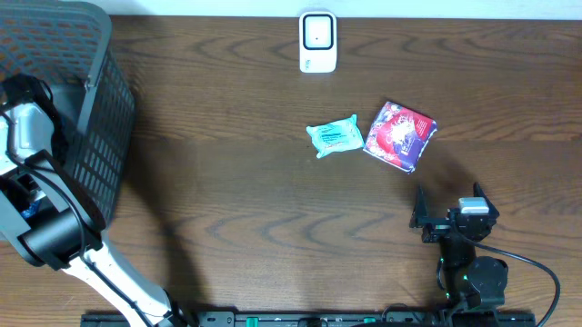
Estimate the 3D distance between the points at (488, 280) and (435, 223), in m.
0.13
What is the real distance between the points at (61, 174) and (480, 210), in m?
0.68
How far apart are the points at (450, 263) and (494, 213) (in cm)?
11.4
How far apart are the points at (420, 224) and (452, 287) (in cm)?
11.4
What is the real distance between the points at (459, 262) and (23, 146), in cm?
66.6
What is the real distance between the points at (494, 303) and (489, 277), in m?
0.04
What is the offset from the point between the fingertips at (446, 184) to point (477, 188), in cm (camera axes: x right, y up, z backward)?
4.9, -0.5, 2.1
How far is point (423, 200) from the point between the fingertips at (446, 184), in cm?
6.6
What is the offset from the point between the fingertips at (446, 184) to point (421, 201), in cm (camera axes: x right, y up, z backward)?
-5.6, -2.7, 3.3
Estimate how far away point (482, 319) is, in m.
0.64
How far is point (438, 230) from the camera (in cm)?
69.6
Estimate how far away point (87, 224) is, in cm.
52.2
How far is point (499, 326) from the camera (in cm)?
63.0
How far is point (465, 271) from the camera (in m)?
0.61
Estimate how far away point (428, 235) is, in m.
0.71
